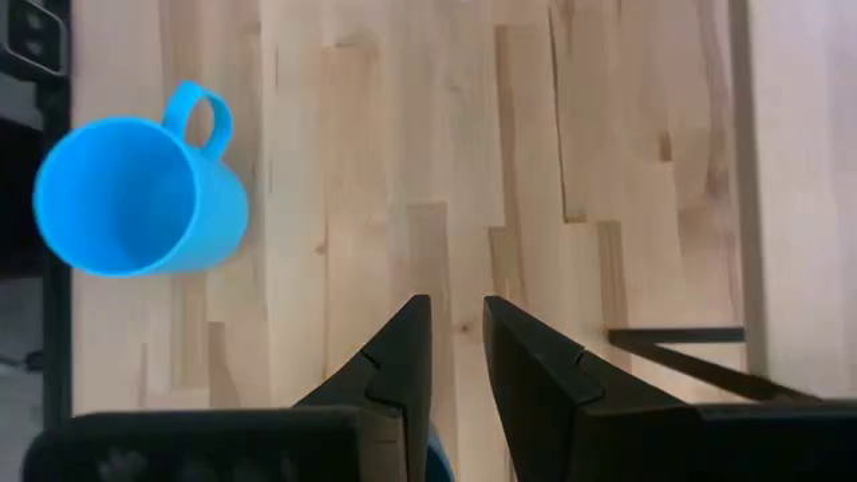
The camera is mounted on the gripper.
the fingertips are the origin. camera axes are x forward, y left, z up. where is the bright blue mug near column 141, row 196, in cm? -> (18.6, 20.6, 4.9)
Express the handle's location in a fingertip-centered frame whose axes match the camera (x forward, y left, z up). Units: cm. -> (13.8, 14.6, 10.2)
